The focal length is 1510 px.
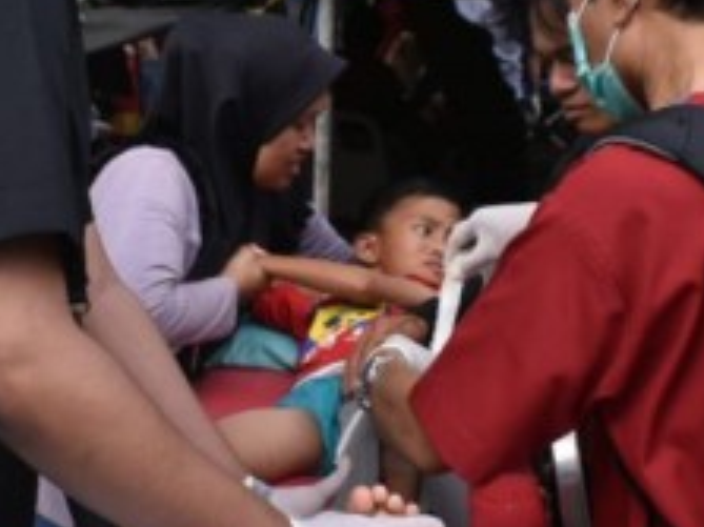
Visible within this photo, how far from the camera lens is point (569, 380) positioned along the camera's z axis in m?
1.79

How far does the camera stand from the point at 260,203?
152 inches

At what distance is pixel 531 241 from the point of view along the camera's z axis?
1.83 m

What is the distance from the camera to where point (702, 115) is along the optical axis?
6.01ft

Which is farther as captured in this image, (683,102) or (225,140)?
(225,140)

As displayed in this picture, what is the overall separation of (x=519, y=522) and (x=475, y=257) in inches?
17.3

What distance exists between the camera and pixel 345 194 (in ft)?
19.9

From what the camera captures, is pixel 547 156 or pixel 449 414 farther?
pixel 547 156

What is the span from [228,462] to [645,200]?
2.09 ft

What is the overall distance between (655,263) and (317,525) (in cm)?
49

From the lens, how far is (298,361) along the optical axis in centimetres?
371

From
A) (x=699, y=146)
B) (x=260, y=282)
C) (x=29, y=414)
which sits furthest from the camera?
(x=260, y=282)

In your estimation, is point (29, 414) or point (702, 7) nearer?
point (29, 414)

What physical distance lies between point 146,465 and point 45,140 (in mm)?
308

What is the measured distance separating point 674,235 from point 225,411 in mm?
1868

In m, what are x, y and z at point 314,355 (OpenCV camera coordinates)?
(-0.09, 0.22, 3.58)

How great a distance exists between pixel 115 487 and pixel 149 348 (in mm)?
697

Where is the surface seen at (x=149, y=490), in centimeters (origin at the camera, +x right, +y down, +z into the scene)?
(-18, 21, 138)

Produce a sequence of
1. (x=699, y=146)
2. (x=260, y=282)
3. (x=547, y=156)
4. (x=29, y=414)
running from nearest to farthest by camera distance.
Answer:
(x=29, y=414) < (x=699, y=146) < (x=260, y=282) < (x=547, y=156)

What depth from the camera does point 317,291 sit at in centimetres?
375

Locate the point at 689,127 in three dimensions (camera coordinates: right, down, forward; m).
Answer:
(0.40, -0.16, 1.81)

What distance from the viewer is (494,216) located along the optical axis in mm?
2376

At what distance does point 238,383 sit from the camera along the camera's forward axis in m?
3.65
